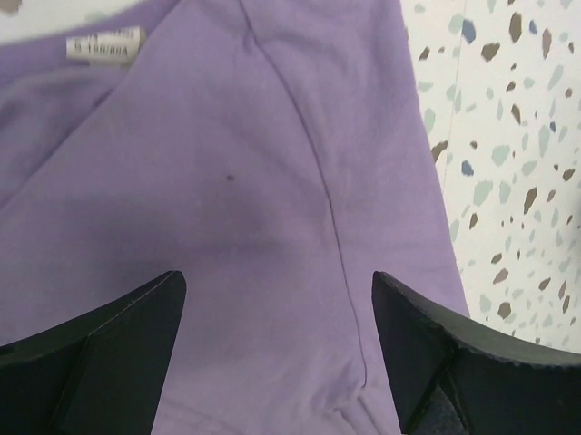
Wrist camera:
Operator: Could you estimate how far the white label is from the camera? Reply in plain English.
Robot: The estimated depth of the white label from the camera is 14.3 centimeters.
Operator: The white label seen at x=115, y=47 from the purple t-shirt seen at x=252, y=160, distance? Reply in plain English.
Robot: As the crow flies, the white label seen at x=115, y=47 to the purple t-shirt seen at x=252, y=160 is 7.5 centimeters.
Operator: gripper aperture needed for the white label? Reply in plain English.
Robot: The white label is approximately 1.2 centimeters in width.
